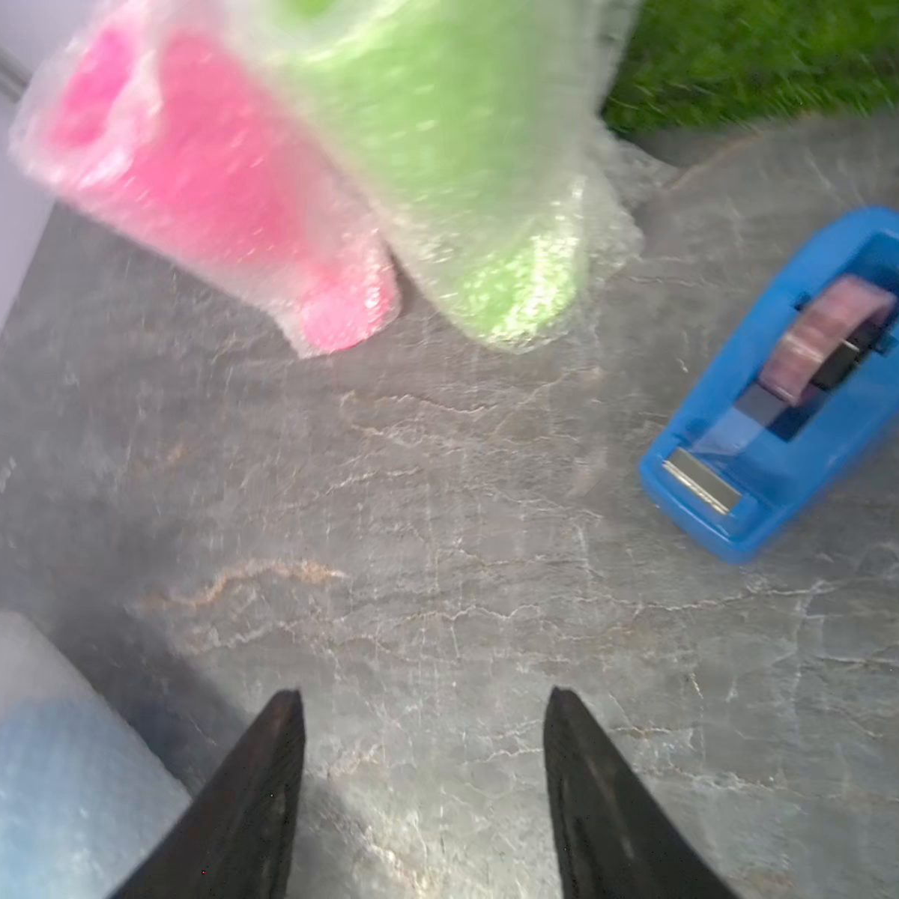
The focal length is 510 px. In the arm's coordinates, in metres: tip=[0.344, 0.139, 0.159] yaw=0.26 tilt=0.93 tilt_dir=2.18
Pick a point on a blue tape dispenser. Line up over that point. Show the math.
Blue tape dispenser: at (877, 304)
Going straight down, the gripper lands at: (561, 689)
Offset right in the image ≈ 0.118 m
Offset up in the image ≈ 0.105 m
Image right, in the arm's axes = (cos(yaw), sin(yaw)) = (cos(0.26), sin(0.26)) = (0.966, 0.257)
Image up, in the arm's axes = (-sin(yaw), cos(yaw)) = (-0.257, 0.966)
Move = offset right · image right + offset up · image up = 0.118 · (0.966, 0.257) + 0.105 · (-0.257, 0.966) = (0.087, 0.132) m
Goal = tip + move = (0.344, 0.139) + (0.087, 0.132) = (0.431, 0.271) m
Length of the move = √(0.087² + 0.132²) = 0.158 m
Lined up before the move (within 0.02 m)? 0.158 ≥ 0.02, so no
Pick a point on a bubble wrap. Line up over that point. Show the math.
Bubble wrap: at (148, 132)
Going straight down, the gripper lands at: (561, 689)
Offset right in the image ≈ -0.096 m
Offset up in the image ≈ 0.169 m
Image right, in the arm's axes = (cos(yaw), sin(yaw)) = (cos(0.26), sin(0.26)) = (0.966, 0.257)
Image up, in the arm's axes = (-sin(yaw), cos(yaw)) = (-0.257, 0.966)
Move = offset right · image right + offset up · image up = -0.096 · (0.966, 0.257) + 0.169 · (-0.257, 0.966) = (-0.136, 0.139) m
Goal = tip + move = (0.344, 0.139) + (-0.136, 0.139) = (0.208, 0.278) m
Length of the move = √((-0.136)² + 0.139²) = 0.194 m
Lined up before the move (within 0.02 m)? 0.194 ≥ 0.02, so no
